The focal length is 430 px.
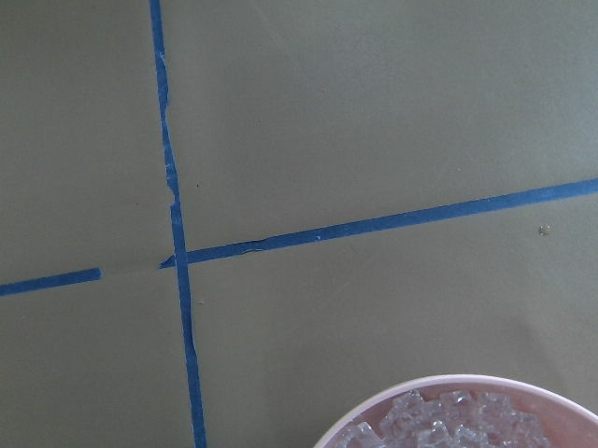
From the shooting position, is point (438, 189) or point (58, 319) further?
point (58, 319)

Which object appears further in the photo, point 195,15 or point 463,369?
point 195,15

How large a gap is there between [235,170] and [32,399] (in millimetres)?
256

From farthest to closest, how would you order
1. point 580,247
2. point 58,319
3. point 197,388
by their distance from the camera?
point 58,319, point 197,388, point 580,247

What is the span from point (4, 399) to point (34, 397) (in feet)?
0.095

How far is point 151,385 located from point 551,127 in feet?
1.198

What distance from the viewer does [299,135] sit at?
1.148 ft

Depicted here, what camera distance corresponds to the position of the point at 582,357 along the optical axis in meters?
0.297

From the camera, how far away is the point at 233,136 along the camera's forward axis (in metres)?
0.359

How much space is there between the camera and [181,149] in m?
0.365

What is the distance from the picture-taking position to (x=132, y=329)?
13.86 inches

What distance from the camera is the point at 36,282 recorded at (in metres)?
0.372

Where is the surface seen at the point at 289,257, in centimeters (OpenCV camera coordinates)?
(-0.9, 2.7, 33.9)

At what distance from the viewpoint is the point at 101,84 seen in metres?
0.387

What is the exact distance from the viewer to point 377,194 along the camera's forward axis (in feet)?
1.095

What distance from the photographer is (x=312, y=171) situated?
344 mm

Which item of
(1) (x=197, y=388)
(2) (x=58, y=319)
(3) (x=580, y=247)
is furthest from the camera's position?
(2) (x=58, y=319)

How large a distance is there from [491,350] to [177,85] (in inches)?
12.86

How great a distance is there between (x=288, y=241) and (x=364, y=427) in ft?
0.467

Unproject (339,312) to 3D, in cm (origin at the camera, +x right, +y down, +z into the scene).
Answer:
(3.0, 6.8, 32.7)

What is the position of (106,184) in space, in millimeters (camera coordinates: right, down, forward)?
(-167, -33, 373)

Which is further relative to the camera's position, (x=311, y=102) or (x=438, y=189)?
(x=311, y=102)

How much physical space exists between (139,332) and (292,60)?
0.257 metres
